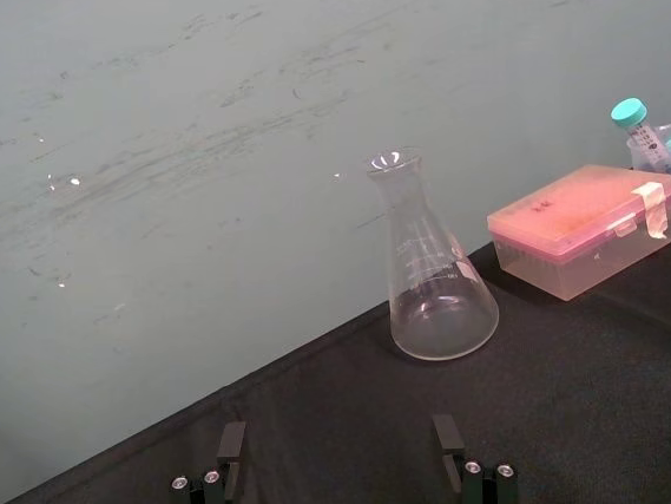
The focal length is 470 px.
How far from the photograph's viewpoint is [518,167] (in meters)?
0.71

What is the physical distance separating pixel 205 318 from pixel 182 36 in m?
0.35

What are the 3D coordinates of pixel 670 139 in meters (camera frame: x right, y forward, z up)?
(0.250, 0.354, 0.084)

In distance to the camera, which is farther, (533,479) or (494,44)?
(494,44)

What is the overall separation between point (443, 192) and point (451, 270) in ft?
1.22

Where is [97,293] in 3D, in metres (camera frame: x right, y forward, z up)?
(-0.295, 0.569, -0.051)

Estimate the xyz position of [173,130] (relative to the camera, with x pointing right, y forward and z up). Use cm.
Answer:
(-19.0, 54.6, 14.3)

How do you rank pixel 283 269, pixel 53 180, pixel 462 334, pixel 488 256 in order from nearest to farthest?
pixel 462 334 → pixel 488 256 → pixel 53 180 → pixel 283 269

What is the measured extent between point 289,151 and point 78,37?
0.26 meters

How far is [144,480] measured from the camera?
0.34 meters

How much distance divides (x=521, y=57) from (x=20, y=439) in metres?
0.85

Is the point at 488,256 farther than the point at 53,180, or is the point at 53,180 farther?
the point at 53,180

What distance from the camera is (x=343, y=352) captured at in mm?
393

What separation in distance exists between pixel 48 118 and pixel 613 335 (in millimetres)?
566

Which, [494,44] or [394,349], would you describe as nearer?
[394,349]

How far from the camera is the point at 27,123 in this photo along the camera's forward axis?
49.9 cm

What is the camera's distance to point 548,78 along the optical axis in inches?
26.76

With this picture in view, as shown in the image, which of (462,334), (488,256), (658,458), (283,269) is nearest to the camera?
(658,458)

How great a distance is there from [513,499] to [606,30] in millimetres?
758

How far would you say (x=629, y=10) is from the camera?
2.239ft

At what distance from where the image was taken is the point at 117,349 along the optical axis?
59.7 centimetres

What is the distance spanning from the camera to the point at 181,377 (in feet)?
2.08

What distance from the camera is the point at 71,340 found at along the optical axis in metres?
0.57
